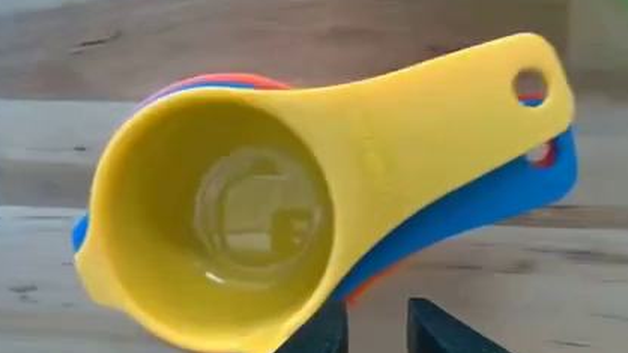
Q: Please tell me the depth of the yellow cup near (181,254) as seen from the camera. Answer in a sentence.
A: The z-distance from the camera to the yellow cup near (181,254) is 0.151 m.
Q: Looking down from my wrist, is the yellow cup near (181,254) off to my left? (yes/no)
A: yes
